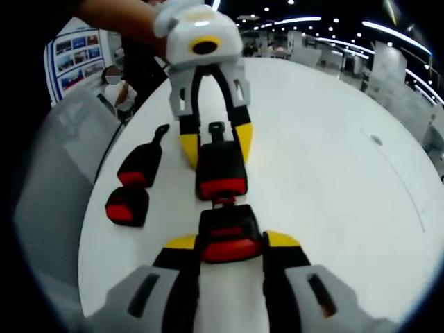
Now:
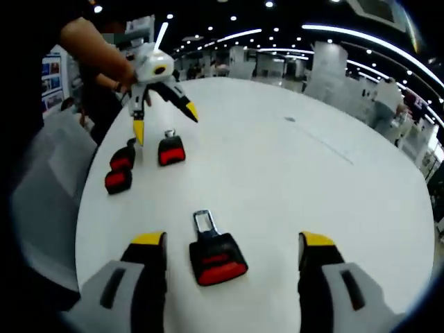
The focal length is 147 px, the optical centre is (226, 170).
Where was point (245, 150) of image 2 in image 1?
[331, 191]
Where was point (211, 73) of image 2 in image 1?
[268, 54]
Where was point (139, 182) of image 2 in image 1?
[156, 219]
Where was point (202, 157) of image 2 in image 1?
[267, 195]
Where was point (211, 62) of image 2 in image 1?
[269, 44]
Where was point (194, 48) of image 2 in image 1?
[250, 28]
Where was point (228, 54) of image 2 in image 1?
[286, 38]
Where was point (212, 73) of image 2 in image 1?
[270, 54]
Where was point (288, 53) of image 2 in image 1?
[347, 47]
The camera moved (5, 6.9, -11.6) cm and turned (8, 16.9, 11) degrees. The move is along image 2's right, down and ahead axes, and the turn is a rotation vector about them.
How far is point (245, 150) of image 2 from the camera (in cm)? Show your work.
In image 1: (331, 191)
Lens distortion: too large to triangulate
Depth: about 29.3 cm
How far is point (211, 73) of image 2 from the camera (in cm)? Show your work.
In image 1: (268, 54)
Lens distortion: too large to triangulate
Depth: about 423.3 cm
